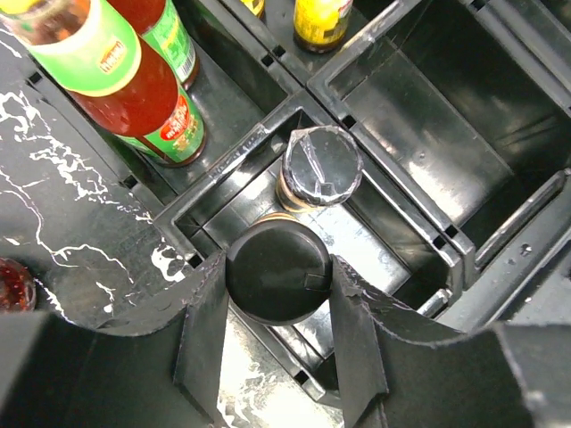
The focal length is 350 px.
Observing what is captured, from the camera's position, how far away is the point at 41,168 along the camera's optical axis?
28.4 centimetres

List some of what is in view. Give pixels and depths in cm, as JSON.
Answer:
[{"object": "black-cap bottle", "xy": [277, 267], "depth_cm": 12.8}, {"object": "tray", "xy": [236, 156], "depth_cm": 20.2}]

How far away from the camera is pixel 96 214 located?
0.924ft

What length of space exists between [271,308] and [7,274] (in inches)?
9.17

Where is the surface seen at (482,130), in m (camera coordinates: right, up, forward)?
(0.160, 0.071, 0.282)

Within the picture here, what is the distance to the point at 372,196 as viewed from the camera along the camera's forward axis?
221 mm

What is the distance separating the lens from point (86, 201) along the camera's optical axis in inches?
11.12

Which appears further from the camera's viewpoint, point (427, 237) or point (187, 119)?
point (187, 119)

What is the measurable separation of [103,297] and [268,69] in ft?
0.70

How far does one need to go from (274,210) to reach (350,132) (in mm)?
98

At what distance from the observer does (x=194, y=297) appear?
0.09m

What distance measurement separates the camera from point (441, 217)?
0.676ft

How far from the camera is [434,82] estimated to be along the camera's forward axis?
28.5cm

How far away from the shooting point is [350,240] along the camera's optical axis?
27.9 cm

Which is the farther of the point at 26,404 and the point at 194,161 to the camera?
the point at 194,161

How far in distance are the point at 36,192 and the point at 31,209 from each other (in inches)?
0.56

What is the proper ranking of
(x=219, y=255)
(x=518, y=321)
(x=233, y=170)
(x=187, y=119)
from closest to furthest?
(x=219, y=255), (x=233, y=170), (x=187, y=119), (x=518, y=321)

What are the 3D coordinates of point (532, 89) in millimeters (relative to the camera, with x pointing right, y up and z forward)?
(157, 82, 220)
